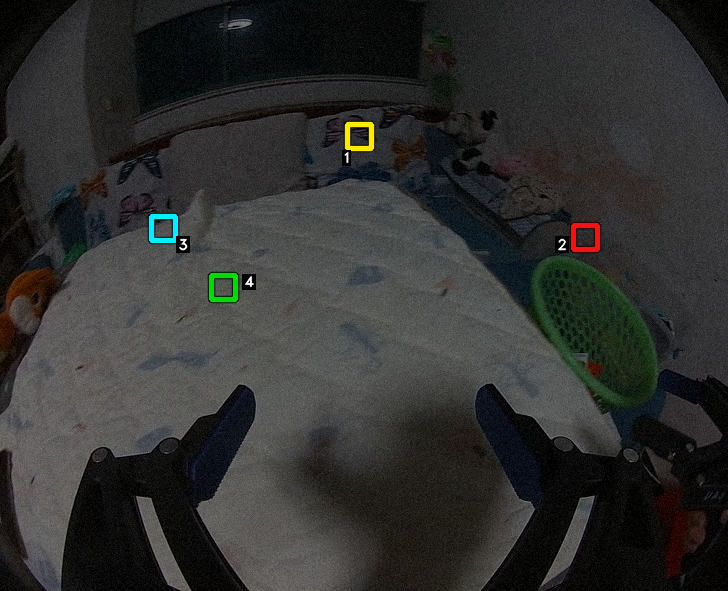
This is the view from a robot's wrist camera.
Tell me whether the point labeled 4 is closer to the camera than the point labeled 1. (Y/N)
Y.
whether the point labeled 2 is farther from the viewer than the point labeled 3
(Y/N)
Y.
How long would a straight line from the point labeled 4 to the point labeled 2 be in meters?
~0.894 m.
